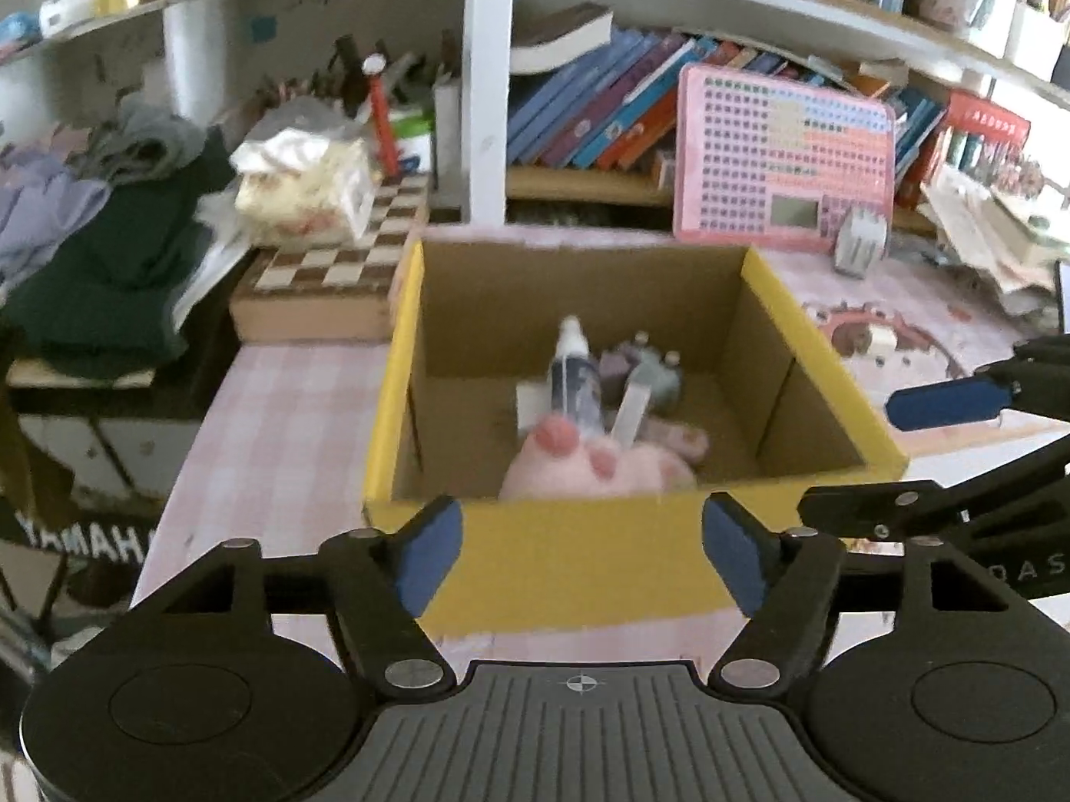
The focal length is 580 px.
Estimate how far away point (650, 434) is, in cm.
37.1
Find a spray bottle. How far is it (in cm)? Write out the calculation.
Pixel: (571, 376)
Edge pixels: (548, 380), (598, 374)
Size in the image = √((598 - 548)² + (380 - 374)²) = 50 px
Real size ≈ 3.0 cm
Depth = focal length · real size / size in the image = 580 · 3.0 / 50 = 34.8 cm
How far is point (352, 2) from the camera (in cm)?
68.2
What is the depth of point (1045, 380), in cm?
15.9
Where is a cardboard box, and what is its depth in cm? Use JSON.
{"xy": [784, 418], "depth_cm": 34.6}
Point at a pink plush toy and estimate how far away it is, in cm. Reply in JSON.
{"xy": [554, 466], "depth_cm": 27.6}
